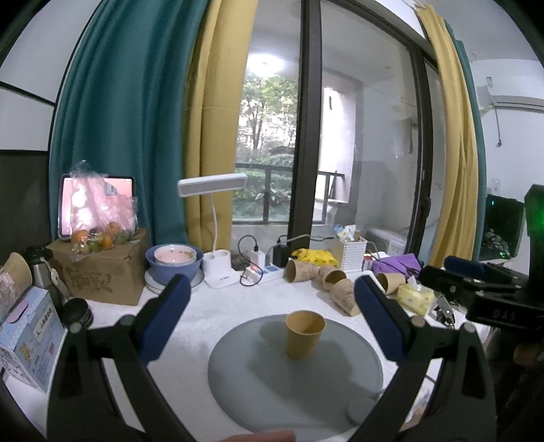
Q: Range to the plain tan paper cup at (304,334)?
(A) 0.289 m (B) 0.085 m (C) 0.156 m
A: A
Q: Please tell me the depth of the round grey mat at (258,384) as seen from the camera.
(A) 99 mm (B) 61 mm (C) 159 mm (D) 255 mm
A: D
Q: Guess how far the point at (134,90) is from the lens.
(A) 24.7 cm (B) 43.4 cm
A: B
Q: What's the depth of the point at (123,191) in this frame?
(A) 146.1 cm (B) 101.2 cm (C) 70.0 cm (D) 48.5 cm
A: D
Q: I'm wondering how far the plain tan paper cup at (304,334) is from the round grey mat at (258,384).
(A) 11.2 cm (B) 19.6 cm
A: A
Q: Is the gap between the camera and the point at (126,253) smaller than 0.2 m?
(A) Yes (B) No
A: B
